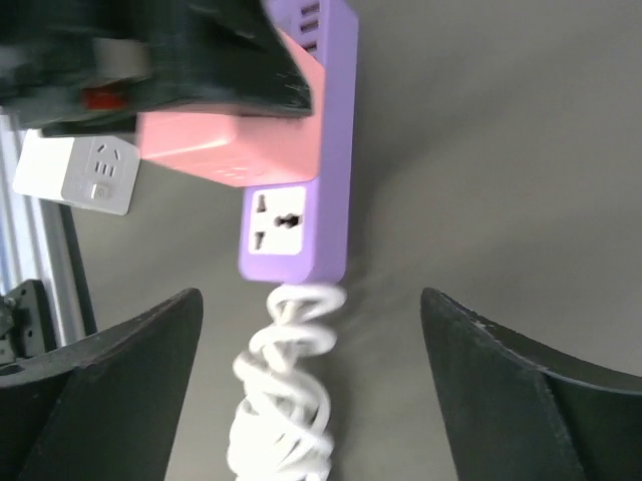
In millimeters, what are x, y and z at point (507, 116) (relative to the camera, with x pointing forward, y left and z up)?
(221, -105, 72)

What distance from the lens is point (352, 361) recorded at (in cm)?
23.5

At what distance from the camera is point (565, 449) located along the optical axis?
0.064m

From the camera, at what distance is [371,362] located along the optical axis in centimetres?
23.0

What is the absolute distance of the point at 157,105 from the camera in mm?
109

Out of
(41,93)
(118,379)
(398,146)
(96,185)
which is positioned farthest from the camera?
(96,185)

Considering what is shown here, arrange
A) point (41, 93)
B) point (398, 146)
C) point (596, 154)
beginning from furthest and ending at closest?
1. point (398, 146)
2. point (596, 154)
3. point (41, 93)

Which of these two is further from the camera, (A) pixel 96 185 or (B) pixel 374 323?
(A) pixel 96 185

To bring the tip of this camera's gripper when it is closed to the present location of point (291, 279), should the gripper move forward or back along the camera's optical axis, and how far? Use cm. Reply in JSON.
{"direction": "forward", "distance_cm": 4.3}

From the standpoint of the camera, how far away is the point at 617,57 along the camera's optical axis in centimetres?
20.3

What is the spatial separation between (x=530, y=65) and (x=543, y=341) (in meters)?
0.152

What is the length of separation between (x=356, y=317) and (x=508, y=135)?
0.135 meters

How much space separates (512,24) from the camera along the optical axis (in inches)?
8.94

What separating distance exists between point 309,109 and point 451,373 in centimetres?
11.6

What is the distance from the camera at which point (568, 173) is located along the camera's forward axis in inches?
8.05

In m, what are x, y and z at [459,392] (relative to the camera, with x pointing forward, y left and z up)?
(0.110, -0.039, -0.042)

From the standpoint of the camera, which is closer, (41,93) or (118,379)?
(118,379)

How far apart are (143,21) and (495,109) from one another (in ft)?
0.630

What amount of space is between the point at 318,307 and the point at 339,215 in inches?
1.97

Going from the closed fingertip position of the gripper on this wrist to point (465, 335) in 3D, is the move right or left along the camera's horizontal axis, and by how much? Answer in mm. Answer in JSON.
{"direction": "right", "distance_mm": 43}

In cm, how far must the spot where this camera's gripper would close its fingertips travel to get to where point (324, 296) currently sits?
5.8

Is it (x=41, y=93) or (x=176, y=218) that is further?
(x=176, y=218)

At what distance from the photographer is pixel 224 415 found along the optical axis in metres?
0.263

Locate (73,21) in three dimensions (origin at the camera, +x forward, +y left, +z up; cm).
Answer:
(9.3, 5.9, 5.3)

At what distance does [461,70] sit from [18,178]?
327 millimetres

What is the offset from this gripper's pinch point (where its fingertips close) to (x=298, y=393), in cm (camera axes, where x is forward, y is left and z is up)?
(5.4, 0.8, -5.7)

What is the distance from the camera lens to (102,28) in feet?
0.315
